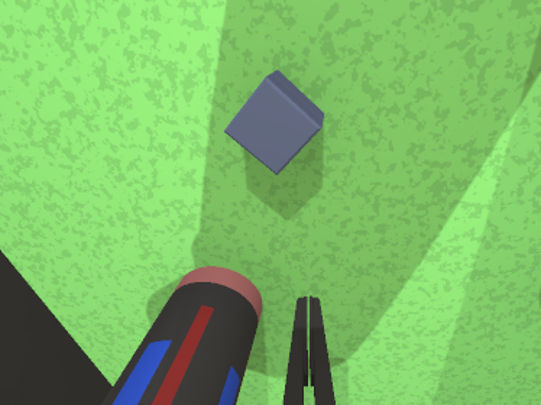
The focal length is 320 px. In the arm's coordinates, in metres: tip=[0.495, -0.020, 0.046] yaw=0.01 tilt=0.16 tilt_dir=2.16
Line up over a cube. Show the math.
Cube: pixel (275, 122)
Going straight down, the gripper lands at: (319, 199)
Gap right in the image ≈ -0.017 m
Gap up in the image ≈ 0.051 m
Image right, in the arm's axes = (cos(yaw), sin(yaw)) = (cos(0.01), sin(0.01)) = (1.000, 0.010)
Image up, in the arm's axes = (-sin(yaw), cos(yaw)) = (-0.010, 1.000)
Move = gap right * image right + gap up * image up = -0.017 * (1.000, 0.010) + 0.051 * (-0.010, 1.000) = (-0.018, 0.051) m
Target = tip + move = (0.495, -0.020) + (-0.018, 0.051) = (0.477, 0.031) m
Length of the move = sqrt((-0.018)^2 + 0.051^2) = 0.054 m
Lined up to begin with (within 0.02 m)? 0.054 >= 0.02, so no
